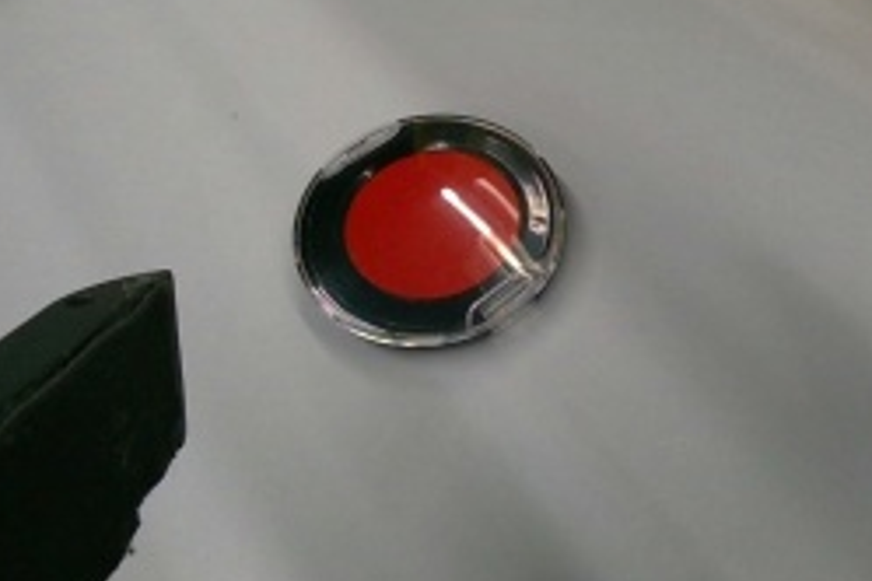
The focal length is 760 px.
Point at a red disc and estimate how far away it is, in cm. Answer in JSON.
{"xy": [432, 215], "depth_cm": 17.7}
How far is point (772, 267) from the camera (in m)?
0.169
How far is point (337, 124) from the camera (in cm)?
20.4
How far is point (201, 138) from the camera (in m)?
0.207
